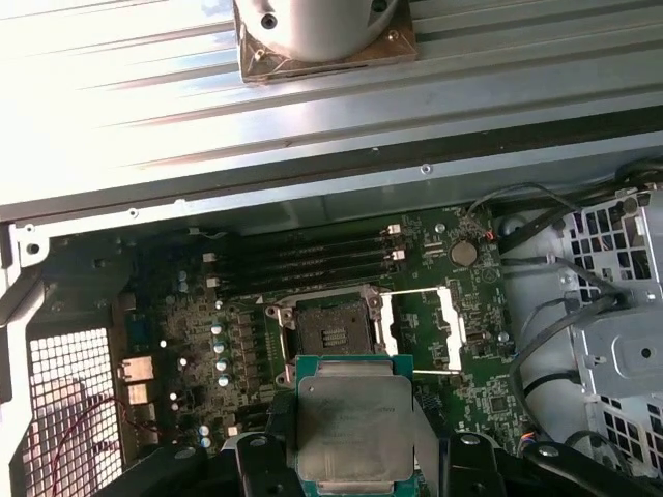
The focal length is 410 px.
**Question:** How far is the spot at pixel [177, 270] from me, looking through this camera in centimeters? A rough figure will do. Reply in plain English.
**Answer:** Along the camera's viewing axis, the spot at pixel [177, 270] is 34 centimeters out.

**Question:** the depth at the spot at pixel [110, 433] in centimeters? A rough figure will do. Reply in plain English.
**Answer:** The camera depth at the spot at pixel [110, 433] is 29 centimeters.

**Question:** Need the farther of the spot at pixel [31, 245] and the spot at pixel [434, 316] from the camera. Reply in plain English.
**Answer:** Measured from the camera, the farther of the spot at pixel [31, 245] and the spot at pixel [434, 316] is the spot at pixel [434, 316].

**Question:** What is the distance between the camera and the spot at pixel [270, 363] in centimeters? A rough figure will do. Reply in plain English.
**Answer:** The spot at pixel [270, 363] appears at a camera distance of 33 centimeters.

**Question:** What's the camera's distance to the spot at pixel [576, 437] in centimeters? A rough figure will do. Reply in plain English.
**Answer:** From the lens, the spot at pixel [576, 437] is about 31 centimeters away.

